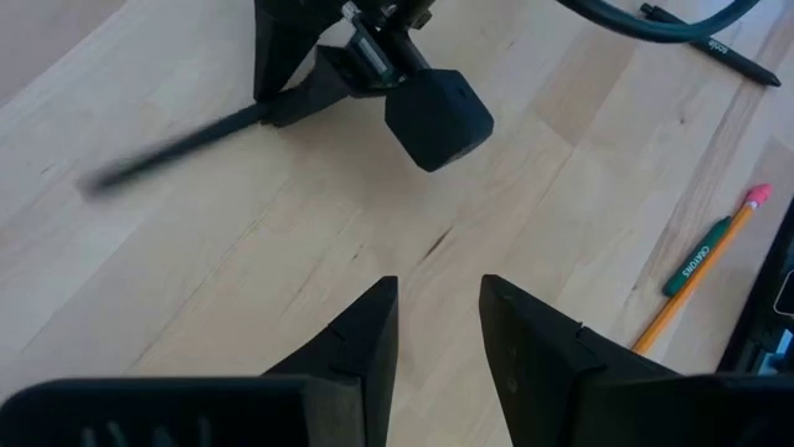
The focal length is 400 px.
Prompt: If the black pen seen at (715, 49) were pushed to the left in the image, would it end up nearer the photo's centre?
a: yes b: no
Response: a: yes

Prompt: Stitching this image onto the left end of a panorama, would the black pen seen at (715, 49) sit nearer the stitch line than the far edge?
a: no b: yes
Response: b: yes

